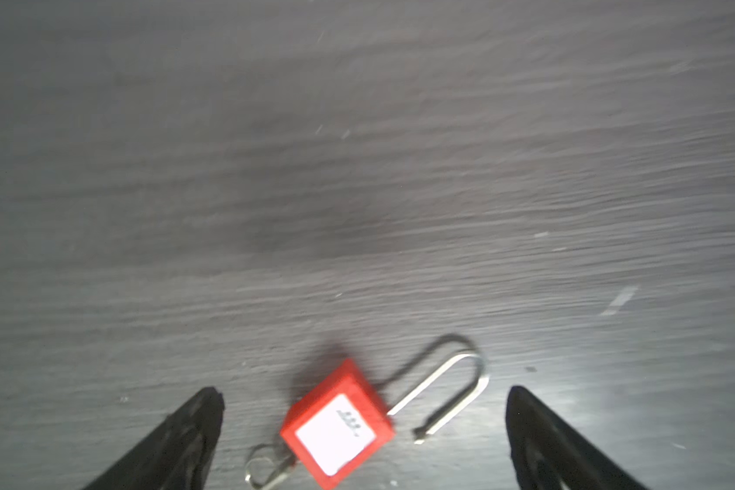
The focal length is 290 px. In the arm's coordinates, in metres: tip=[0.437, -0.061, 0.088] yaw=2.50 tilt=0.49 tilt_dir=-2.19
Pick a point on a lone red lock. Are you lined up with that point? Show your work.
Lone red lock: at (338, 435)
Where the gripper would land: (358, 338)
Error right in the image: about -0.011 m
Error up in the image: about -0.041 m
Image right, in the arm's axes = (cos(yaw), sin(yaw)) = (cos(2.50), sin(2.50)) = (-0.801, 0.598)
Image up, in the arm's axes = (-sin(yaw), cos(yaw)) = (-0.598, -0.801)
Move = error right * image right + error up * image up = -0.011 * (-0.801, 0.598) + (-0.041) * (-0.598, -0.801) = (0.033, 0.026) m
Target = tip + move = (0.437, -0.061) + (0.033, 0.026) = (0.470, -0.035) m
Distance to move = sqrt(0.033^2 + 0.026^2) = 0.042 m
Lined up (within 0.02 m)? 0.042 >= 0.02, so no
